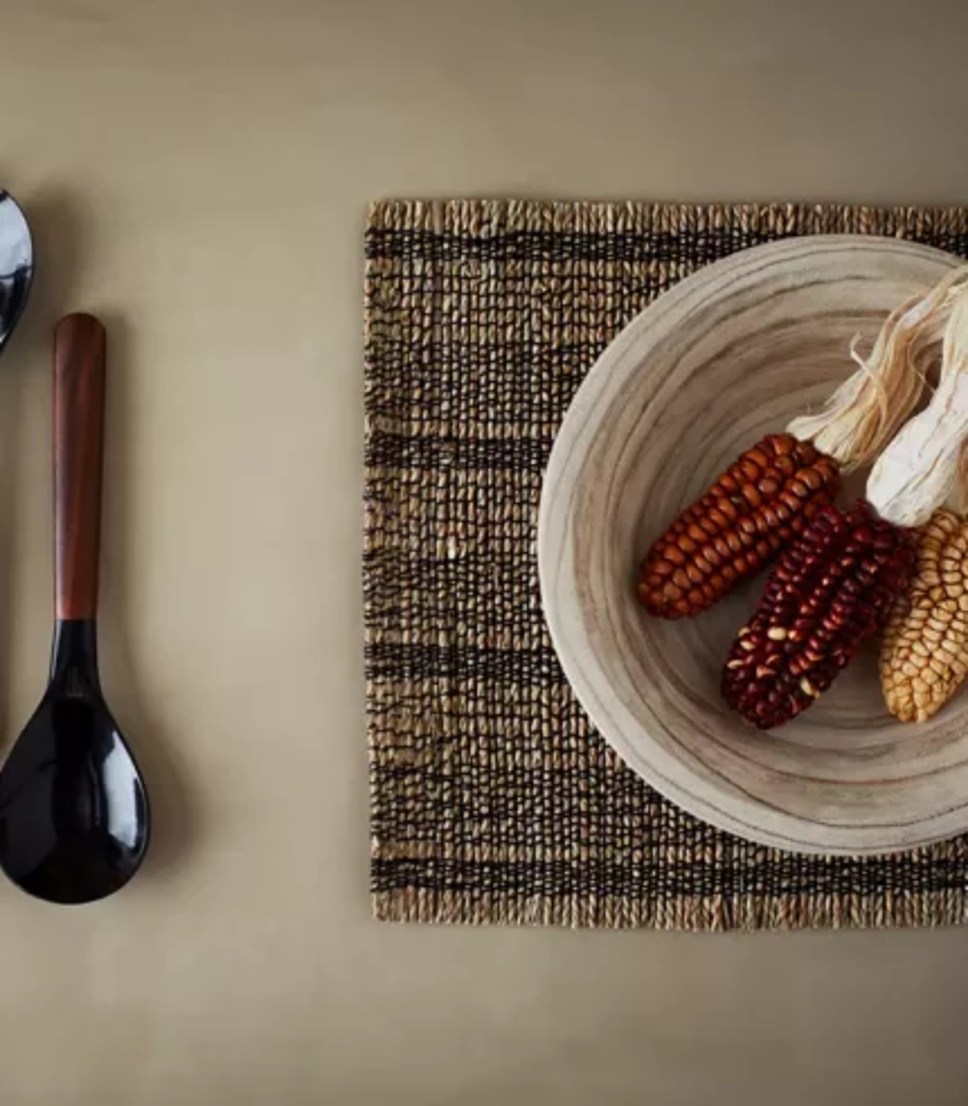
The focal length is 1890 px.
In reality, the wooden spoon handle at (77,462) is 21 millimetres wide.
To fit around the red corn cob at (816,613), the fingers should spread 46 millimetres.
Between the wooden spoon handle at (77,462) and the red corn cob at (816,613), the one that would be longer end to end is the wooden spoon handle.
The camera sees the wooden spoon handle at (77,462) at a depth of 831 millimetres.
